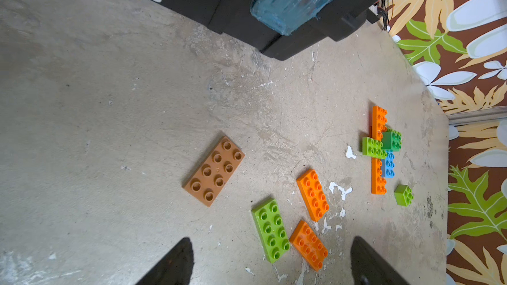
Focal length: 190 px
Compared with the jaws, is the lime green square brick near (373, 149) on the left or the right?
Options: right | left
right
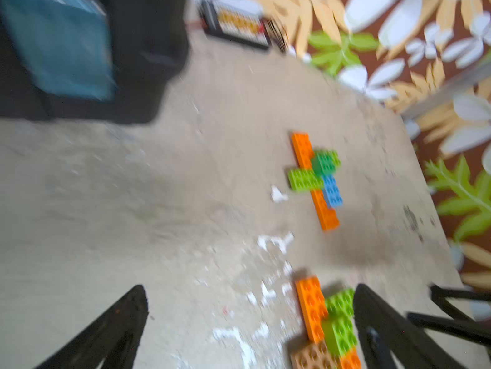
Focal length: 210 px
Compared with the jaws, is the lime green lego brick near (336, 325) on the left or the right?
Options: left | right
right
